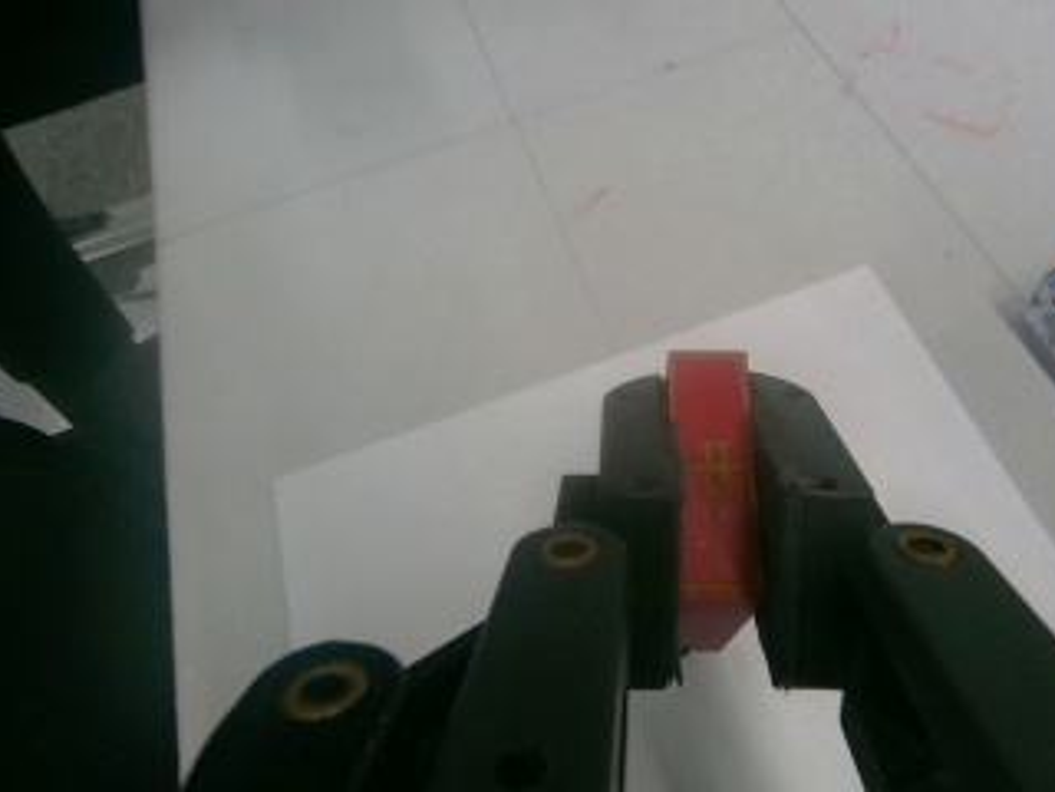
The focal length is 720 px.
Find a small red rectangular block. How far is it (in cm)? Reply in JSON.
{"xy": [717, 496], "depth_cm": 8.9}
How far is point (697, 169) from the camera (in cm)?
19.3
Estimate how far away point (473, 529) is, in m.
0.152
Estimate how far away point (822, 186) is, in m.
0.187
